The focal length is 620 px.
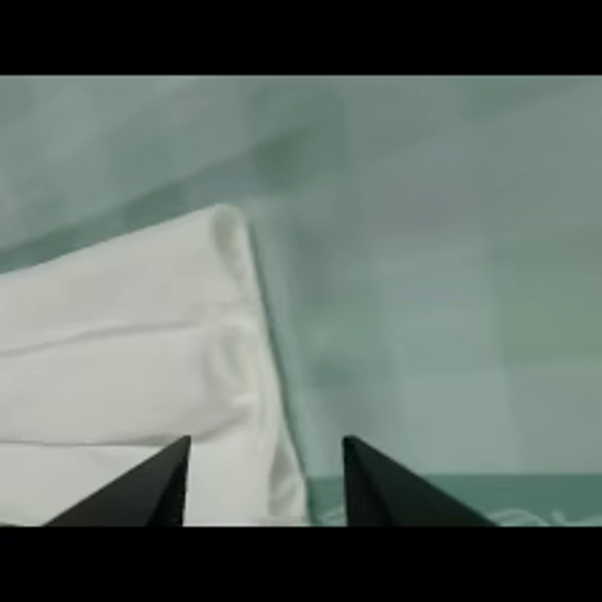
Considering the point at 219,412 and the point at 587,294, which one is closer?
the point at 587,294

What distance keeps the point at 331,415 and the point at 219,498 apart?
9.3cm

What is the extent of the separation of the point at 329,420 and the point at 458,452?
0.187 ft

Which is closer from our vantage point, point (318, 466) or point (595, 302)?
point (595, 302)

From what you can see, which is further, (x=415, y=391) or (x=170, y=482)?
(x=415, y=391)

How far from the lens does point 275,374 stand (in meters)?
0.281

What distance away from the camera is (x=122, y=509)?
13.8cm

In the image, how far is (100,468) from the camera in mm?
379

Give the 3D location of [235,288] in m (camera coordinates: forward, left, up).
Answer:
(0.279, 0.012, 0.021)

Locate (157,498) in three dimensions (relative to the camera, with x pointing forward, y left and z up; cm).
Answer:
(15.1, 2.5, -4.0)

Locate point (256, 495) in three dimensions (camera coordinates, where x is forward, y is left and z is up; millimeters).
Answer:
(306, 2, -80)

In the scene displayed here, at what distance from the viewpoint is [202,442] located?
0.319 m

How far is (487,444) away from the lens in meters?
0.230

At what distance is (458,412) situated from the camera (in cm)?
23.3

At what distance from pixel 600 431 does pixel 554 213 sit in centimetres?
7.4

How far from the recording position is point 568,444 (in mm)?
213

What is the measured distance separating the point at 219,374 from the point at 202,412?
0.025 metres

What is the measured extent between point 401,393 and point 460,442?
0.029 meters

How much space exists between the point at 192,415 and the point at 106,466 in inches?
3.61

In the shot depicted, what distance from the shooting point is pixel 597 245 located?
18.9cm

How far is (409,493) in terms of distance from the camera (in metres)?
0.150
